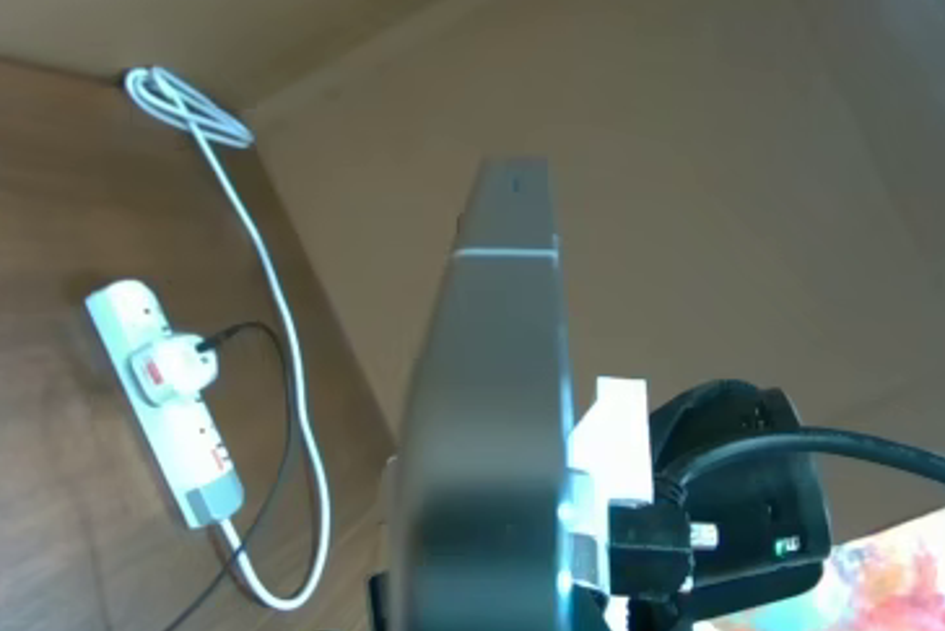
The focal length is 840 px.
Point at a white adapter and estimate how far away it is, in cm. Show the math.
Position in the image: (162, 364)
Edges: (129, 282), (231, 512)
Apparent size = √((231 − 129)² + (512 − 282)²) = 252 px
True size ≈ 20.1 cm
Distance = focal length × true size / apparent size = 840 × 20.1 / 252 = 67.0 cm
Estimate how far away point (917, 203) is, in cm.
88.8
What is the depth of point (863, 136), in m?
0.894
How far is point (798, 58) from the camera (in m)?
0.901
